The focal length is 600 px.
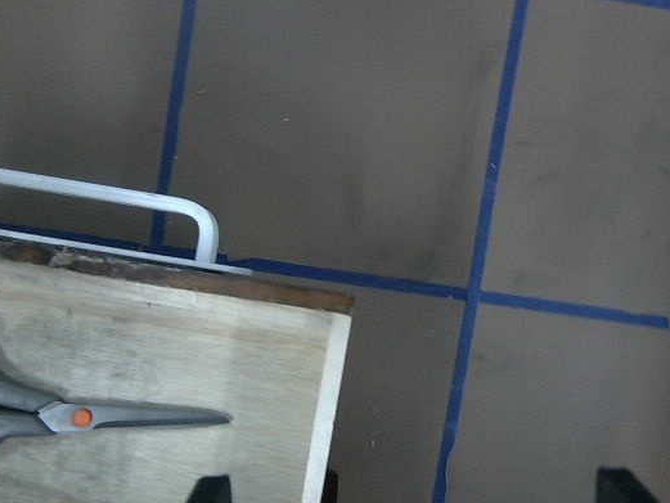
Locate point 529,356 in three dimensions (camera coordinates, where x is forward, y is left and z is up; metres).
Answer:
(0.449, -0.149, -0.081)

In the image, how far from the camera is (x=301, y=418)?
336mm

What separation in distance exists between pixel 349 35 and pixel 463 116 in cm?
10.3

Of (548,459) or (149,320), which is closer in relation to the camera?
(149,320)

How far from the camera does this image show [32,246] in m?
0.29

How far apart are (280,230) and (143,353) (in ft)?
0.49

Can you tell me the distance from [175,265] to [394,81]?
0.767ft

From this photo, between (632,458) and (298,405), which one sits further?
(632,458)

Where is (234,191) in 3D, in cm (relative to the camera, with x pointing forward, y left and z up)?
(45.4, 7.5, 4.5)

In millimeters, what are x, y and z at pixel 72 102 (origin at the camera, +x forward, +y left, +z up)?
(456, 194, 111)

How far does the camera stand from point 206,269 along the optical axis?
303 millimetres

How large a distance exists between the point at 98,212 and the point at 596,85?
0.38m

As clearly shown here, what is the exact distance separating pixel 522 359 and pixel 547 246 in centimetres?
8.8

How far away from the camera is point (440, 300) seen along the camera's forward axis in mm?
450

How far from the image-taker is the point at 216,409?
338mm

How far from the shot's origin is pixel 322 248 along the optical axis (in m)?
0.45

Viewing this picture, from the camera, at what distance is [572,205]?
1.452 ft

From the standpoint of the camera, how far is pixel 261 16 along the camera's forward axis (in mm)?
447

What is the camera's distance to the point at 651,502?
12.1 cm

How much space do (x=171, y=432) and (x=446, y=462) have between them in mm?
223

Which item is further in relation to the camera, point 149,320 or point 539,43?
point 539,43
